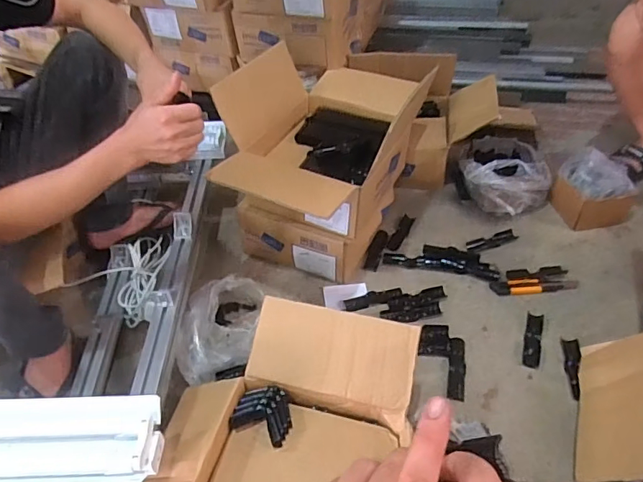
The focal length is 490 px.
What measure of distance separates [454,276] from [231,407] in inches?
22.41

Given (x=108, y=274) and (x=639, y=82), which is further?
(x=639, y=82)

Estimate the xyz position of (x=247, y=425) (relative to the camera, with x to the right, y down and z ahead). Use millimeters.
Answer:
(-118, 291, 768)

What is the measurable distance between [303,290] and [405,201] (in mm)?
402

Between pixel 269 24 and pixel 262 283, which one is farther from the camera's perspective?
pixel 269 24

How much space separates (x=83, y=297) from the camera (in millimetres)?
1068

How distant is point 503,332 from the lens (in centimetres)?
96.4

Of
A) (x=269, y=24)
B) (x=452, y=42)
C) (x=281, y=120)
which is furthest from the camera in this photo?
(x=452, y=42)

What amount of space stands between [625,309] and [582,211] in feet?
0.798

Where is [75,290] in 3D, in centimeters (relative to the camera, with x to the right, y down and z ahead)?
(-54.4, 10.9, 107.4)

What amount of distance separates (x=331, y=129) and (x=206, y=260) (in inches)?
17.19

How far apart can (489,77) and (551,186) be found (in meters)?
0.402

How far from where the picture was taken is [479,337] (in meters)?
0.959

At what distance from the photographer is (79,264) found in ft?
3.706

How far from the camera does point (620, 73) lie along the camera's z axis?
1213mm

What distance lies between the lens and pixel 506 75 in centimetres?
182.1

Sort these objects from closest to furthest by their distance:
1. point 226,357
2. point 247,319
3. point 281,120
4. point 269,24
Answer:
1. point 226,357
2. point 247,319
3. point 281,120
4. point 269,24

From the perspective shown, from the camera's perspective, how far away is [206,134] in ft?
3.917

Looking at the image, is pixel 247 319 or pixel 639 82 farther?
pixel 639 82

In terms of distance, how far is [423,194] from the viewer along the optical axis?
4.298 feet

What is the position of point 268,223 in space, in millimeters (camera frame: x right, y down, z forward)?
(-116, -39, 1065)

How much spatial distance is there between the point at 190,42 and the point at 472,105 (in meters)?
0.830

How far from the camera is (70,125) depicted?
92.3cm
